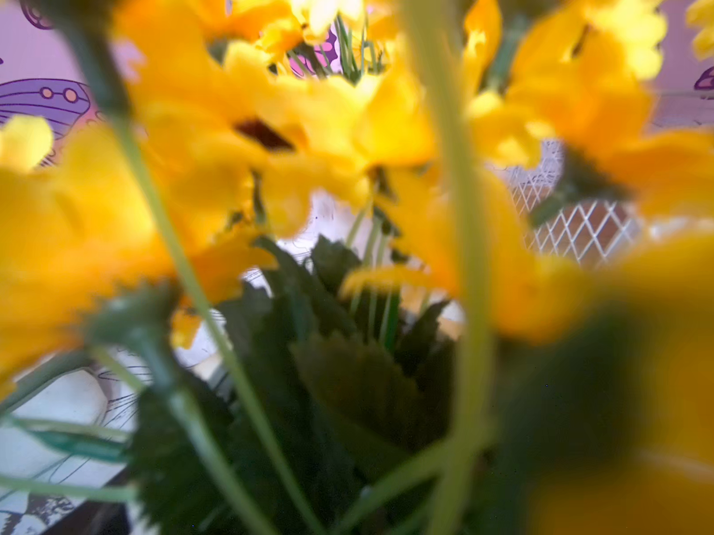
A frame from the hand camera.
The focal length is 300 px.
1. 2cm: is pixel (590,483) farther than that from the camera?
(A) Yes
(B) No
A
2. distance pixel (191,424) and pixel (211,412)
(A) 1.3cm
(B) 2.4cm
A
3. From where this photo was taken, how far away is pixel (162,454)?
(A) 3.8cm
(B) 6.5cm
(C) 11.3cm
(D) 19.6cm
B
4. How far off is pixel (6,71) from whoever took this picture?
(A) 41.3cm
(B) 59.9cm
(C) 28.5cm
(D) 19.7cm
C
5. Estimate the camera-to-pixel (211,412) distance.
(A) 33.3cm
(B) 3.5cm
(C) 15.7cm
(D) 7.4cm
D
